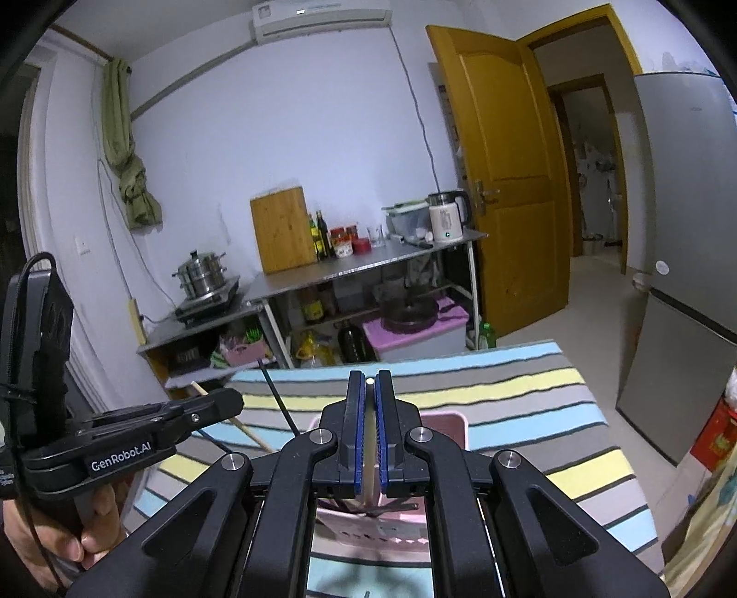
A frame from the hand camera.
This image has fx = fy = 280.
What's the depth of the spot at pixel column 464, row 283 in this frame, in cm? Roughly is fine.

Depth: 154 centimetres.

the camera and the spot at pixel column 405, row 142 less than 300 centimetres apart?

yes

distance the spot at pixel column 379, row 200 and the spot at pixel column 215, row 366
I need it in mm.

Close to 1275 millimetres.

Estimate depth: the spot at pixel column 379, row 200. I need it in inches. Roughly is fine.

Roughly 62 inches.

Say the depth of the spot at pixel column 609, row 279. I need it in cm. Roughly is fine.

It's 194 centimetres away.

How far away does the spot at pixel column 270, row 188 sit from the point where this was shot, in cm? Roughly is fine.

I'd say 142 centimetres.

